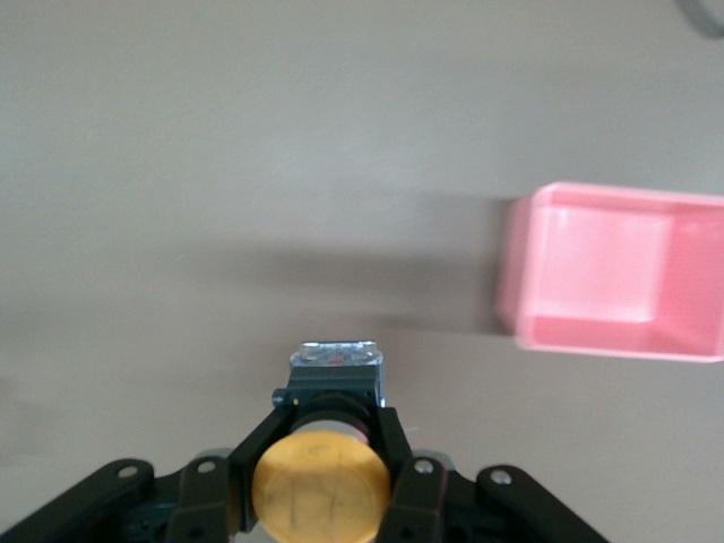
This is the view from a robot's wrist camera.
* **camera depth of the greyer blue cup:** Not visible.
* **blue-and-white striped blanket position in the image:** Not found.
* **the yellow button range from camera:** 116 mm.
